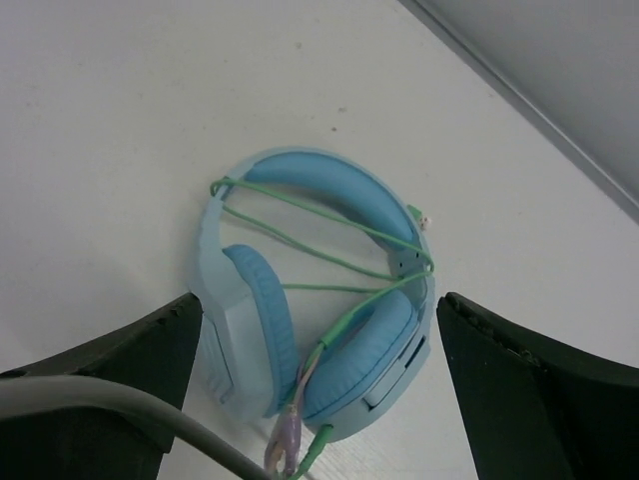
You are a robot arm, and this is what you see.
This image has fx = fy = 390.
Q: Does the gap between the lens and the surface at (x=32, y=445) exceed 3 centimetres? Return a boolean.
A: true
Q: Camera-to-surface at (x=313, y=285) range? Answer in centimeters.
A: about 34.0 centimetres
Q: what is distance of the surface at (x=363, y=397) to the camera
Answer in centimeters.
A: about 22.8 centimetres
